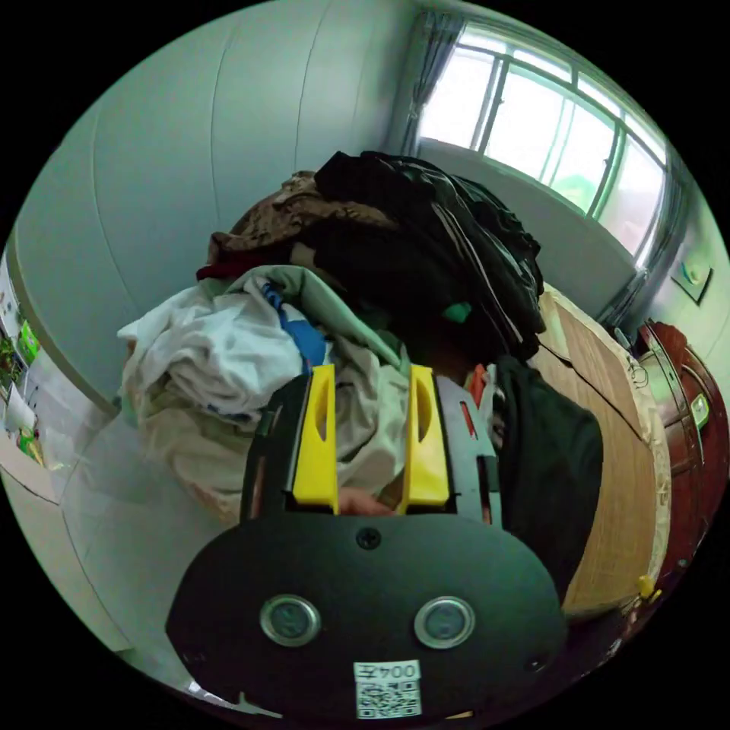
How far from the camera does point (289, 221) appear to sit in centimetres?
29.8

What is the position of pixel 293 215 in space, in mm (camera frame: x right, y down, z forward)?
(-133, -267, 299)

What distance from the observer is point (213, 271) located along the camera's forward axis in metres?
0.326

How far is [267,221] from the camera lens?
310 millimetres

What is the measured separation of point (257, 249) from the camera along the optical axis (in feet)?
1.082

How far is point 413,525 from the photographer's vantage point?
0.048 meters

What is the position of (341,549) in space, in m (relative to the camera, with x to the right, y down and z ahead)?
(-0.007, 0.046, 0.043)

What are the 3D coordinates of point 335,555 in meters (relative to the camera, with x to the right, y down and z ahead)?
(-0.009, 0.047, 0.042)

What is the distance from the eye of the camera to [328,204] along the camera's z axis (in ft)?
0.968

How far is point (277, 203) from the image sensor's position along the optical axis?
297mm

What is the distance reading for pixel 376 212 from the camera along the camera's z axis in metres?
0.293

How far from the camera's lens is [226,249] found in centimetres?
32.1
